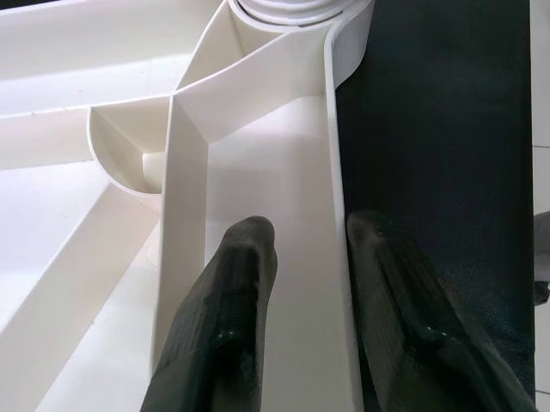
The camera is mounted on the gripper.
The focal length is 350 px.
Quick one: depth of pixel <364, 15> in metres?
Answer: 0.117 m
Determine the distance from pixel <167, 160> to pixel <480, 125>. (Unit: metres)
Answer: 0.108 m
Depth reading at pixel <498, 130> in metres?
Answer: 0.120 m
